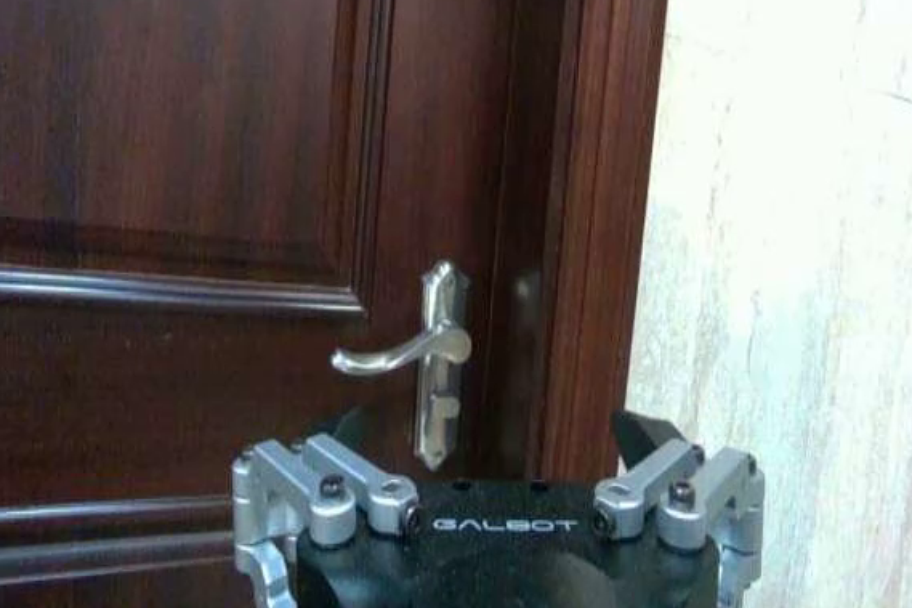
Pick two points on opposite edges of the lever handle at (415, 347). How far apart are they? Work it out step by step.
Actual size ≈ 11.9 cm
Endpoints: (330, 360), (470, 339)
Size in the image = √((470 - 330)² + (360 - 339)²) = 142 px
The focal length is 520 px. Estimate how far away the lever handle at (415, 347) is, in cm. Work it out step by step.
Depth = focal length · actual size / size in the image = 520 · 11.9 / 142 = 43.6 cm
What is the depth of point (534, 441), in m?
0.419
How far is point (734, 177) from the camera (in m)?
0.458
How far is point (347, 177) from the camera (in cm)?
45.2
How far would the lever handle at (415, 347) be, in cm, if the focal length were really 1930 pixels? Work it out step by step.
Depth = focal length · actual size / size in the image = 1930 · 11.9 / 142 = 161.7 cm
